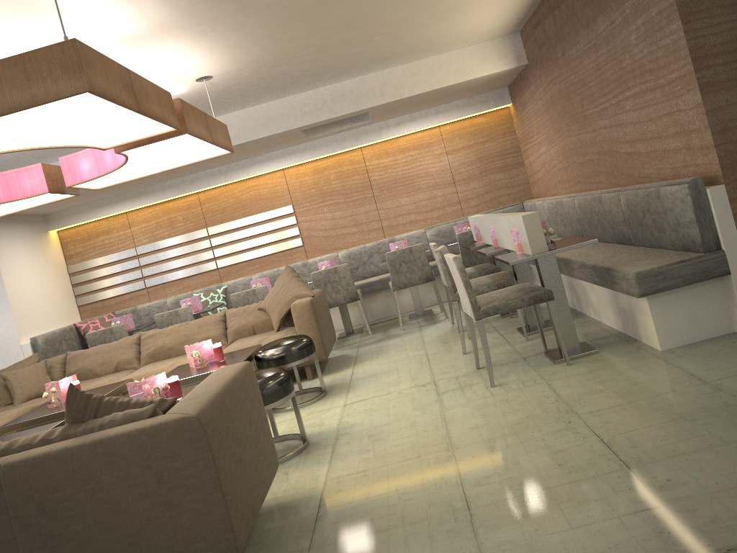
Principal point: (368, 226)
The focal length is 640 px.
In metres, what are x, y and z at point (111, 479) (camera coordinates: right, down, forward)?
(-0.82, 0.81, 2.04)

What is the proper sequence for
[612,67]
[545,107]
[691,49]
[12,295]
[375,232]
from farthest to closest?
[375,232]
[12,295]
[545,107]
[612,67]
[691,49]

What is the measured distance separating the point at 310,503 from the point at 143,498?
839 millimetres

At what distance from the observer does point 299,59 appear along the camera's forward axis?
5.14 metres

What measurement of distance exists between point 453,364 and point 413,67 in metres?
3.19

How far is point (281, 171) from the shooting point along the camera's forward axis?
25.0ft

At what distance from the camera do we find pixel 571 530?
1.94 metres

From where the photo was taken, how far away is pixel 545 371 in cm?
359

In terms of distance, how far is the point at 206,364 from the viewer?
4412mm

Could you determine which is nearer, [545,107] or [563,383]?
[563,383]

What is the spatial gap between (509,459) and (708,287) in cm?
161

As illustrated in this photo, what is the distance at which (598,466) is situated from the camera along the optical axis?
7.57 feet

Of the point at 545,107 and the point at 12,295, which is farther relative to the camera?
the point at 12,295

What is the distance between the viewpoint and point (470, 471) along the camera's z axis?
255cm

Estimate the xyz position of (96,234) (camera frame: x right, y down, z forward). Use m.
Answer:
(-3.30, 0.10, 7.71)

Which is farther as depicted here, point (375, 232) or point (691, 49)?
point (375, 232)

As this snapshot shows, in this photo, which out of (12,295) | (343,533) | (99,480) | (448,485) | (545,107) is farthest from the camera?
(12,295)

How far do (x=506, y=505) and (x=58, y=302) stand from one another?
6.55 metres

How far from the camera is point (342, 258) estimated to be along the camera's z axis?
24.4ft

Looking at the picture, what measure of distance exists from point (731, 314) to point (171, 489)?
2916mm

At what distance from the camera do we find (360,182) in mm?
7590

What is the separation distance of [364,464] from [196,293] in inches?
196

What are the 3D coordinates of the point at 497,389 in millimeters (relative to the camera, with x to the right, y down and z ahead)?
(714, 899, 3514)
